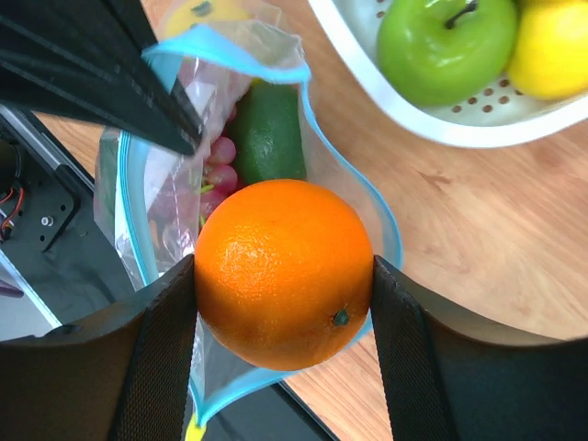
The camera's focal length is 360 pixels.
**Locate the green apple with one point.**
(446,44)

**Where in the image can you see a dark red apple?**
No dark red apple in view, so I can't say.

